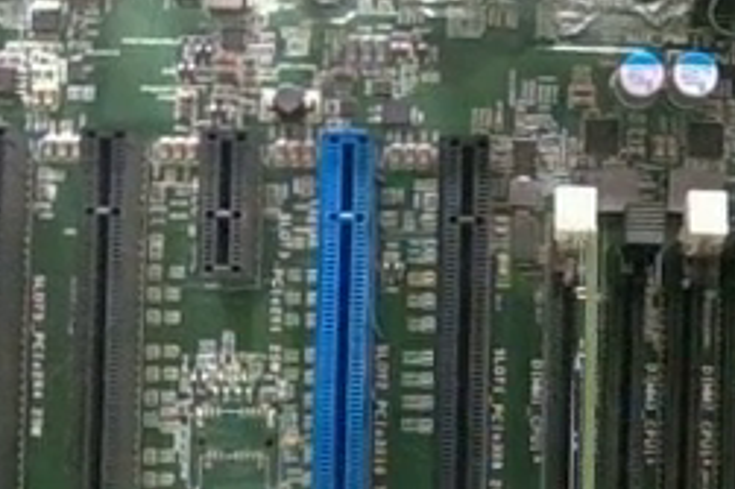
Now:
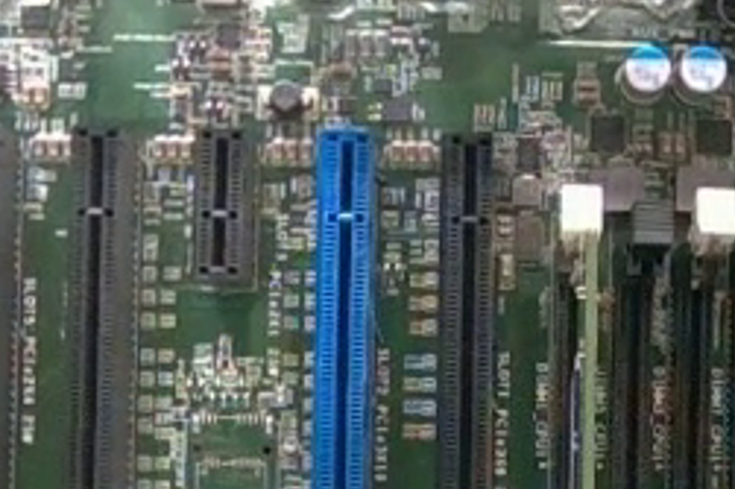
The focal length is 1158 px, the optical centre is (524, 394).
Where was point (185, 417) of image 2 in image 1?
[190, 410]
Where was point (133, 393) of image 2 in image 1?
[138, 388]
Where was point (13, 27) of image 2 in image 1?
[24, 31]
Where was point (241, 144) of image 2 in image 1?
[245, 146]
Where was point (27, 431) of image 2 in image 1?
[36, 424]
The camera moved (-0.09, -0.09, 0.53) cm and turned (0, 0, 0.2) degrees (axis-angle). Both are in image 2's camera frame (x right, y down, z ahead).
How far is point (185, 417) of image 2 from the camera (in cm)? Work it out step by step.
Same point in image 1: (190, 410)
Lens distortion: small
With the camera's turn undone = (190, 410) rotated by (0, 0, -0.2) degrees = (190, 411)
Shift in y = 411 - 417 = -6 px, too small to triangulate
Depth by eye ≈ 20.0 cm
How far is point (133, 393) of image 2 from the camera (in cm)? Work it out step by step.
Same point in image 1: (138, 388)
Lens distortion: small
With the camera's turn undone = (138, 388) rotated by (0, 0, -0.2) degrees = (138, 389)
Shift in x = 138 - 133 = 5 px, too small to triangulate
Depth by eye ≈ 19.9 cm
